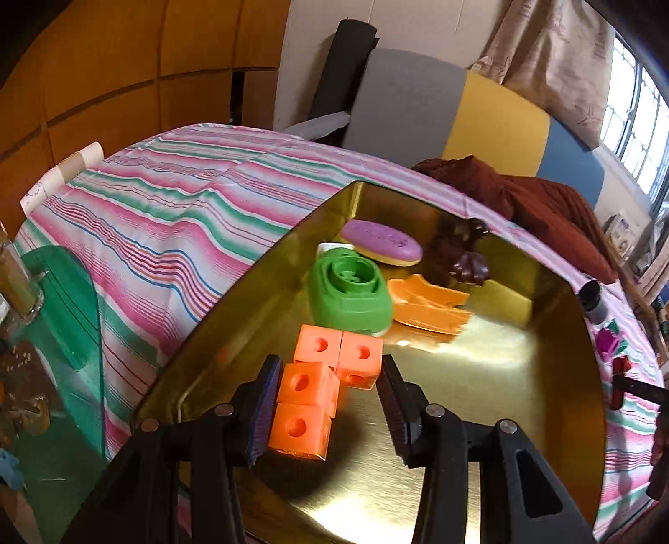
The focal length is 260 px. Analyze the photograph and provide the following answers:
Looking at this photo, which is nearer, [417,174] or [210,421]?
[210,421]

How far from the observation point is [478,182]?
1.271ft

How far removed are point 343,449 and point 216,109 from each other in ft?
3.607

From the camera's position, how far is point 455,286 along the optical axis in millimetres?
213

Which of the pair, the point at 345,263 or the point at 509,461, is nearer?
the point at 509,461

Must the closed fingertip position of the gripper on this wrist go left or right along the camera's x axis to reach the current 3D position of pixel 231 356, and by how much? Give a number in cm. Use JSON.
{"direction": "left", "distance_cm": 5.9}

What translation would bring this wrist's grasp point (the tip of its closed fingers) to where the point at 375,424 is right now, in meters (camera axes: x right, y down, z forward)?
(0.027, 0.042, 0.003)

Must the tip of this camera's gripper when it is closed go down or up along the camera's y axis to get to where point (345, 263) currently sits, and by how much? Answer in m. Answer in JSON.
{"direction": "up", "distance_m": 0.052}

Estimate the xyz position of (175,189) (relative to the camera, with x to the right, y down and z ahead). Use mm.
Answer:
(-203, -135, 278)

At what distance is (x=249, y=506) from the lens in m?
0.092

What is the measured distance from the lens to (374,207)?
0.822ft

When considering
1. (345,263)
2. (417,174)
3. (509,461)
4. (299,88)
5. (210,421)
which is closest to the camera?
(509,461)

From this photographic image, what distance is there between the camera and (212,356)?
0.422ft

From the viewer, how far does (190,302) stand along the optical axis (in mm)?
164

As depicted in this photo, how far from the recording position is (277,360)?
104mm

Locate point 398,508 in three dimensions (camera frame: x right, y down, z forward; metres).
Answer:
(0.038, 0.119, 0.100)

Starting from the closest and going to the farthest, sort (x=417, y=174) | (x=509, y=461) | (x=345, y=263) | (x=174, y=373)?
(x=509, y=461), (x=174, y=373), (x=345, y=263), (x=417, y=174)

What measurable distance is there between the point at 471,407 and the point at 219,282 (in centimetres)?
20.9

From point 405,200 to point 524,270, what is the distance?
14.8 cm

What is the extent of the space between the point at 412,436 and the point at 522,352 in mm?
192

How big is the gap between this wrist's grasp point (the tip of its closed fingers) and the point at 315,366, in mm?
31

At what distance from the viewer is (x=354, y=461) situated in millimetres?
118

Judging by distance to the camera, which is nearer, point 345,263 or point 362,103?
point 345,263

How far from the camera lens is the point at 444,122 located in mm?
698

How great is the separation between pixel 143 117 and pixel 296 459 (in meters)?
0.869

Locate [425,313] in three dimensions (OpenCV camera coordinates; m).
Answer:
(0.066, 0.015, 0.168)

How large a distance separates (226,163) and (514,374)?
444mm
